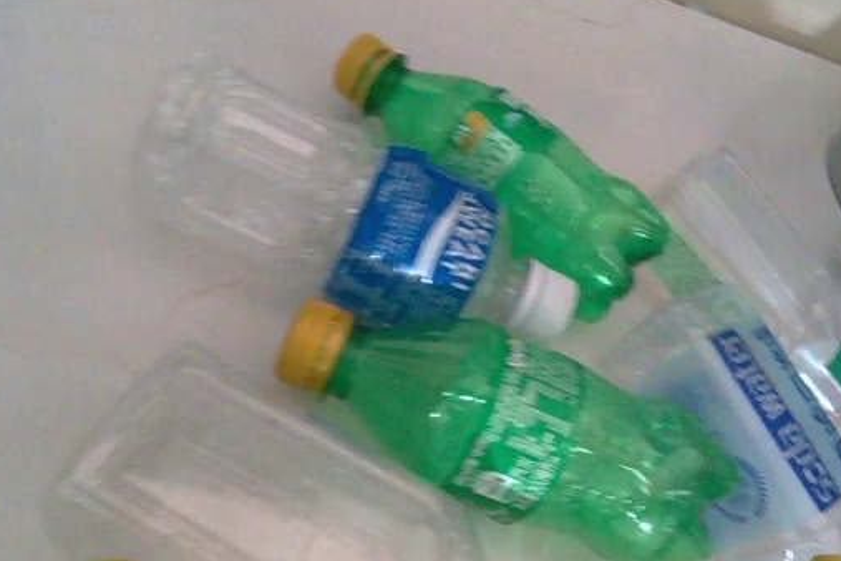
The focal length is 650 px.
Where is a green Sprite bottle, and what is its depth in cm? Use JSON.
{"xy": [490, 415], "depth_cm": 19.6}
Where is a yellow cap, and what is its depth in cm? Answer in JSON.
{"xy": [320, 329], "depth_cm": 20.3}
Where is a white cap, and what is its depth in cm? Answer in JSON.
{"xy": [543, 316], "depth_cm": 24.7}
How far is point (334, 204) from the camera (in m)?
0.216
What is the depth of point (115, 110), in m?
0.265
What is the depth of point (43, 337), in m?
0.212
